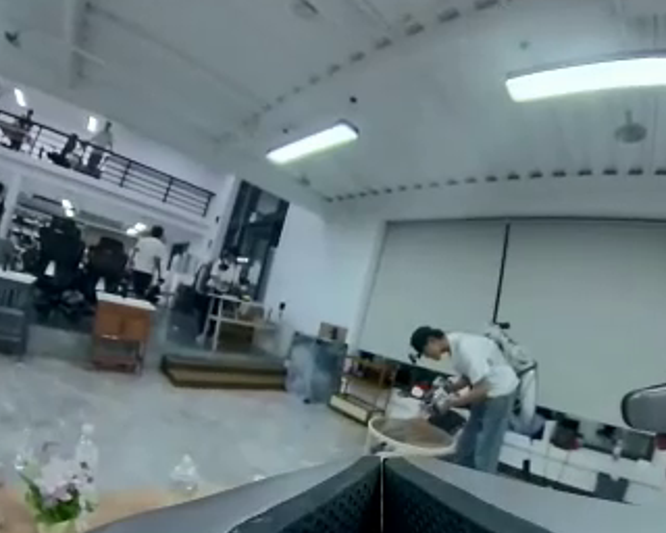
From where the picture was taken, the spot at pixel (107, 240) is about 3.54 m away.
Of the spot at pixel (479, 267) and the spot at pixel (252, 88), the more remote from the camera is the spot at pixel (479, 267).
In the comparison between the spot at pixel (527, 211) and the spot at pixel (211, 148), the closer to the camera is the spot at pixel (527, 211).
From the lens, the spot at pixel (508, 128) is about 2.24 m away.
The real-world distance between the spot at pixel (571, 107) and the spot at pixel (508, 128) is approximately 0.54 m.
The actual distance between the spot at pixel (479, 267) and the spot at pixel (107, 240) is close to 4.41 m.
